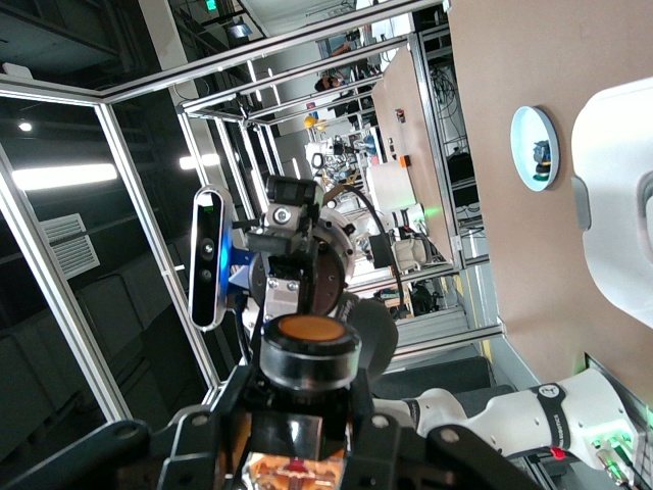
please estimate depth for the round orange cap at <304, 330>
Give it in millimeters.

144

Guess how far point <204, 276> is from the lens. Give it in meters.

0.302

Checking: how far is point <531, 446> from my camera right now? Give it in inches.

31.1

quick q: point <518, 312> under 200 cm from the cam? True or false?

true

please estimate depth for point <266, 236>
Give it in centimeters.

24.3

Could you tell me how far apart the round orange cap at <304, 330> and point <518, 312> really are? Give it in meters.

1.305

